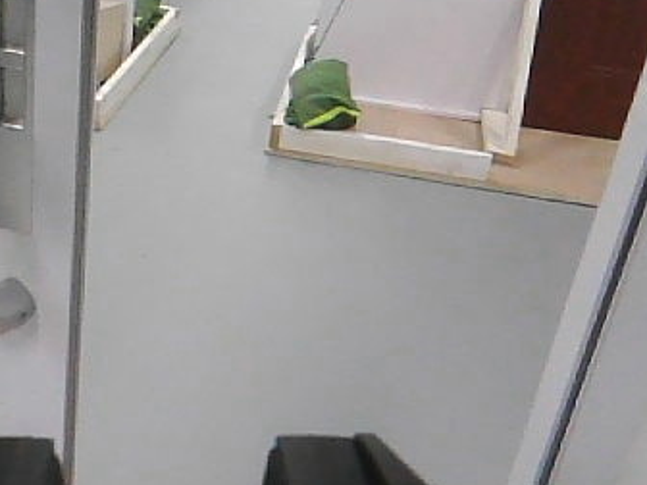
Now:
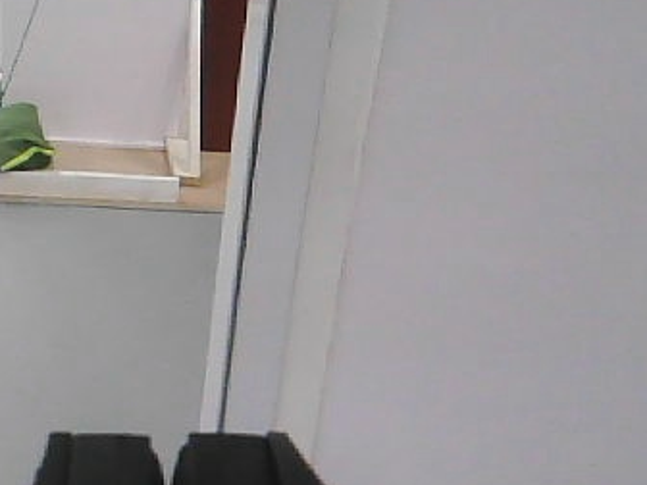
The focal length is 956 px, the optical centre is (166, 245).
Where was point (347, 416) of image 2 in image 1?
out of view
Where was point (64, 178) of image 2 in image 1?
[367, 141]
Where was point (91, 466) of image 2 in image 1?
on the gripper
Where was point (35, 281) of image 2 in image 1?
[324, 246]
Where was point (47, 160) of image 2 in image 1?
[351, 122]
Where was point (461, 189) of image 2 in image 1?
out of view
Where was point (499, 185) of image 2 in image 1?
out of view
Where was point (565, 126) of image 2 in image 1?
out of view
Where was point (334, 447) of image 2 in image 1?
out of view
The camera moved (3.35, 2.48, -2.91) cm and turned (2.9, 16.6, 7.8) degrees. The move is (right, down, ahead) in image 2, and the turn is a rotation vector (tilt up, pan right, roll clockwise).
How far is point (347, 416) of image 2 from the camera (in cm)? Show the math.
In image 1: out of view, so can't triangulate
Estimated depth ≈ 59.8 cm
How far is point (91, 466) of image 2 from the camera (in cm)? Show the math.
In image 1: it moves with the camera, so can't triangulate
Estimated depth ≈ 10.2 cm
